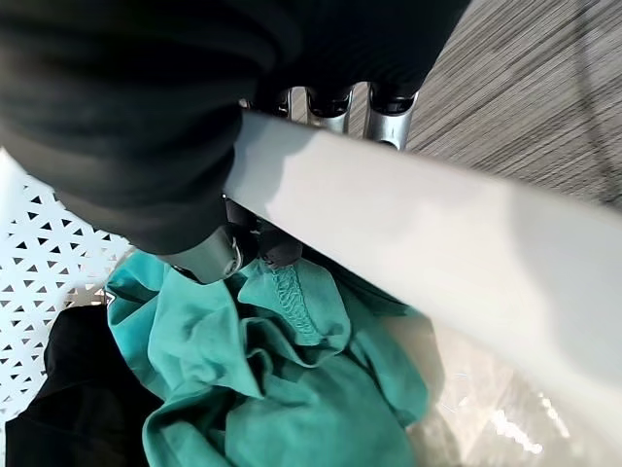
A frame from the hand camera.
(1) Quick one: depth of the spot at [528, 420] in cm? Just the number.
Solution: 14.4
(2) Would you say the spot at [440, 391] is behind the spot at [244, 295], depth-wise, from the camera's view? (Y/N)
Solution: Y
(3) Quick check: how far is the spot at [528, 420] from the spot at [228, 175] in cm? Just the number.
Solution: 17.5
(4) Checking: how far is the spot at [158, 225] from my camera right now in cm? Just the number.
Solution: 6.5
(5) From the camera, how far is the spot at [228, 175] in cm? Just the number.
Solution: 7.5
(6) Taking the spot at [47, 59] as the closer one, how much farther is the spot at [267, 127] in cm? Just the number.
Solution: 3.4
